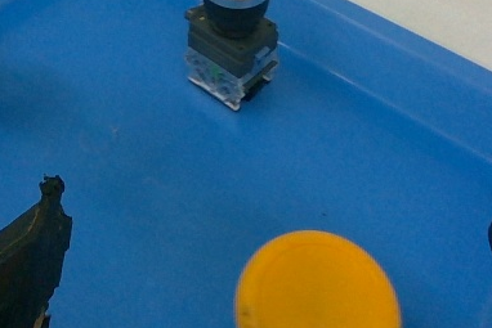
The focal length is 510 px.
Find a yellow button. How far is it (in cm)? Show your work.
Pixel: (318, 305)
Opposite edges: (236, 312), (399, 312)
Apparent size = 399 − 236 = 163 px
Actual size ≈ 3.8 cm
Depth = focal length × actual size ÷ apparent size = 510 × 3.8 ÷ 163 = 11.9 cm
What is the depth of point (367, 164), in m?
0.23
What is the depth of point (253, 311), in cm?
11.4
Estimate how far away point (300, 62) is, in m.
0.27
